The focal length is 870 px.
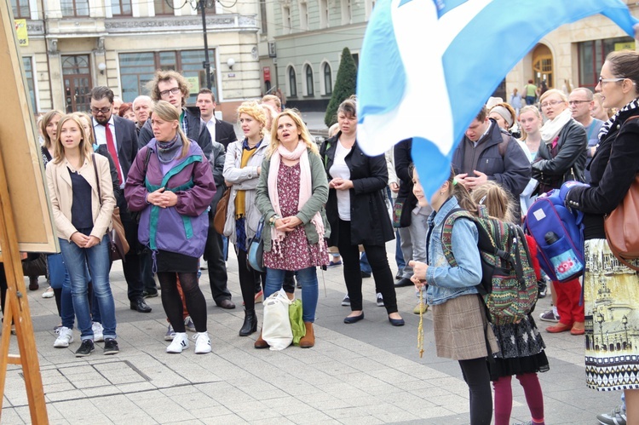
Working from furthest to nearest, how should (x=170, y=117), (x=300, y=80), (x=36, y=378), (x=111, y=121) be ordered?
(x=300, y=80) > (x=111, y=121) > (x=170, y=117) > (x=36, y=378)

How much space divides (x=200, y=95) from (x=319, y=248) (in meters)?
2.69

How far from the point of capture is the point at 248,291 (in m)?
7.92

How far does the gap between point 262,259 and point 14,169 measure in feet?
11.3

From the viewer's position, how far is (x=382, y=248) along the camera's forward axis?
26.3 ft

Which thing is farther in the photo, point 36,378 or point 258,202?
point 258,202

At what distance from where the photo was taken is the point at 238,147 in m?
7.99

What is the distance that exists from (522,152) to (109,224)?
3.53 metres

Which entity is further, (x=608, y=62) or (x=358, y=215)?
(x=358, y=215)

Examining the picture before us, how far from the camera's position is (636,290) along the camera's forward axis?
4598 mm

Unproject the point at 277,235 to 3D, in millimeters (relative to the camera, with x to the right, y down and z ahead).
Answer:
(-354, 193, 7262)

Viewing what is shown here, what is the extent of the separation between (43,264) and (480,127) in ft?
15.8

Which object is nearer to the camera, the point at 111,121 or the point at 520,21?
the point at 520,21

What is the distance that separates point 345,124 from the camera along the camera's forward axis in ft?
26.0

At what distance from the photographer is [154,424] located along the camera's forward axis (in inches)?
216

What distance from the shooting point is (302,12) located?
6200 centimetres

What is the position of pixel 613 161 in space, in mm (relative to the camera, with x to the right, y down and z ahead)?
(1490, -259, 4383)

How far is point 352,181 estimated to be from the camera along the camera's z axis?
7852mm

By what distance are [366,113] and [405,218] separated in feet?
18.0

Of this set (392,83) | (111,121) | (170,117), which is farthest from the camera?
(111,121)

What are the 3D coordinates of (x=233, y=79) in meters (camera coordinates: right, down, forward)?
(-5.03, -7.80, 50.81)

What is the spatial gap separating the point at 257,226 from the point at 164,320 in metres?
1.65

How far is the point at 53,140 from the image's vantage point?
8188mm
